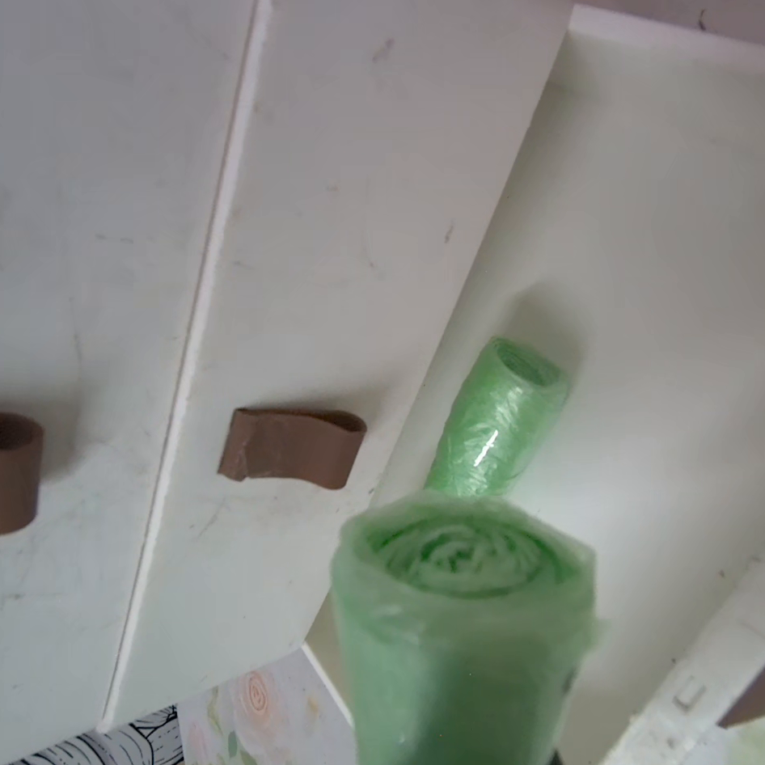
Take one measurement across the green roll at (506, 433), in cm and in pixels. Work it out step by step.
True span ≈ 3.6 cm
Endpoints: (453, 404), (536, 449)
Span in pixels = √((536 − 453)² + (449 − 404)²) = 94 px
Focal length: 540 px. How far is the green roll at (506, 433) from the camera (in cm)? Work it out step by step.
Distance from the camera = focal length × true span ÷ span in pixels = 540 × 3.6 ÷ 94 = 20.7 cm
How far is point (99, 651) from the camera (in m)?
0.162
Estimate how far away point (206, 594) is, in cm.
17.7
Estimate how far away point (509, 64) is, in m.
0.132
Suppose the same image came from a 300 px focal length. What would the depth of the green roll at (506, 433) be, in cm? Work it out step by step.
Distance from the camera = focal length × true span ÷ span in pixels = 300 × 3.6 ÷ 94 = 11.5 cm
